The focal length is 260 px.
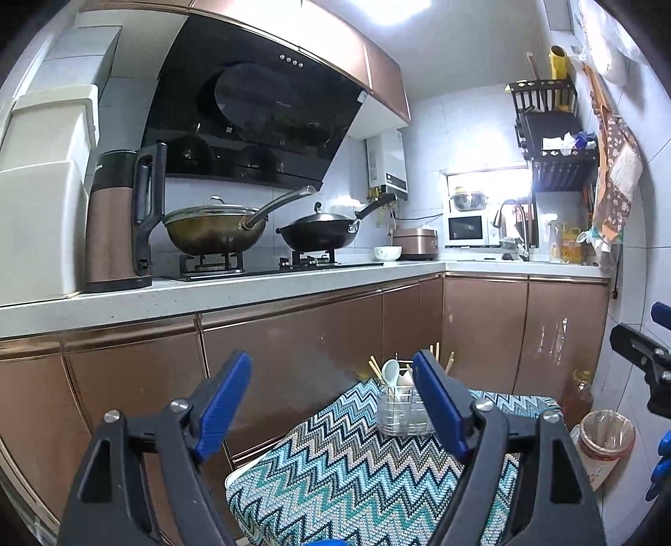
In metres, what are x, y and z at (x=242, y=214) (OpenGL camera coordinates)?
(-0.231, 0.175, -0.618)

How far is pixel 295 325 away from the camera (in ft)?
1.821

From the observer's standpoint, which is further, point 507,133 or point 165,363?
point 507,133

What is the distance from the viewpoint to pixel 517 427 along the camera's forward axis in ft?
0.201

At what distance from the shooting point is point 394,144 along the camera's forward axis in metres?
1.666

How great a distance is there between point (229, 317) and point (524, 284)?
1.199 metres

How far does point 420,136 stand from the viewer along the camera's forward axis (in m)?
1.779

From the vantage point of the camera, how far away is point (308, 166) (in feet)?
3.739

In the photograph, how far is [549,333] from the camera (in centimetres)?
86.5

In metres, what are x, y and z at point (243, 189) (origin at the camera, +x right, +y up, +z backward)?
(-0.392, 0.410, -1.035)

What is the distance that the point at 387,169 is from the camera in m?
1.606

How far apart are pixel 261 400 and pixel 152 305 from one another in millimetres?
301

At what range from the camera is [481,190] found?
154.2cm

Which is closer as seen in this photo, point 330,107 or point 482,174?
point 330,107

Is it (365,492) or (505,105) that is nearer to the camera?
(365,492)

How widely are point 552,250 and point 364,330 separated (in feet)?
4.670

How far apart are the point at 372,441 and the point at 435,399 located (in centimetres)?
47.4
